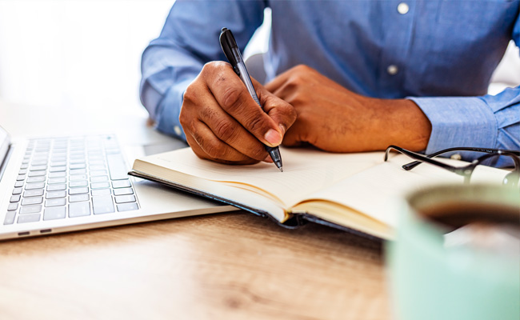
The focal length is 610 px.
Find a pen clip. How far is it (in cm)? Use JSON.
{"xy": [227, 48], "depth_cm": 51.2}
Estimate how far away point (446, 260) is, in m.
0.278
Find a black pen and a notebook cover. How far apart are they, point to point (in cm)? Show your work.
Black pen: pixel (245, 78), depth ≈ 51.5 cm
Notebook cover: pixel (289, 223), depth ≈ 41.6 cm
Offset across the image ≈ 11.8 cm
Depth offset = 51.5 - 41.6 = 9.9 cm
Distance = sqrt(offset across the image^2 + depth offset^2) = sqrt(11.8^2 + 9.9^2) = 15.4 cm
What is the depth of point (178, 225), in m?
0.431
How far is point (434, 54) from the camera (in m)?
0.711
